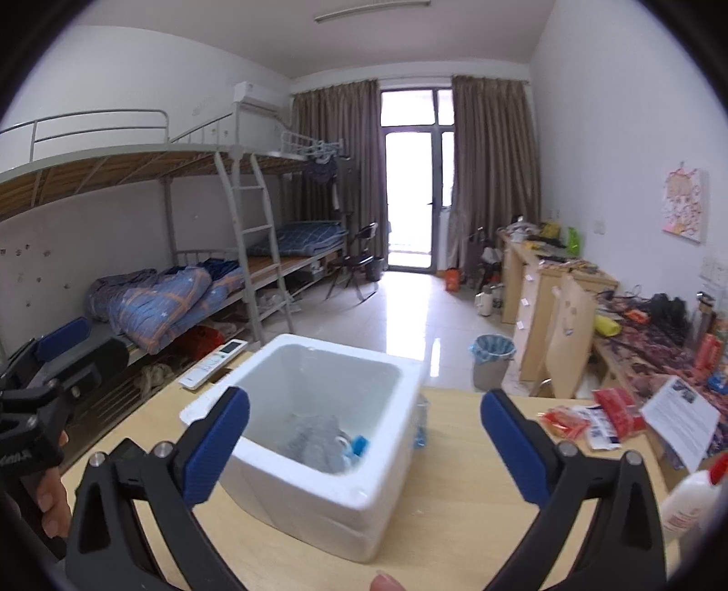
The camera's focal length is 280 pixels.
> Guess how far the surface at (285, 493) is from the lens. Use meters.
about 0.15 m
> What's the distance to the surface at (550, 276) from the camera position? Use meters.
about 1.25 m
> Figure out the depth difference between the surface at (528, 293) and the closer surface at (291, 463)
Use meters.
about 1.35 m
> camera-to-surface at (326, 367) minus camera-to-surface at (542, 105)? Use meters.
about -1.73 m
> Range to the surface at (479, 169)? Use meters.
about 2.83 m
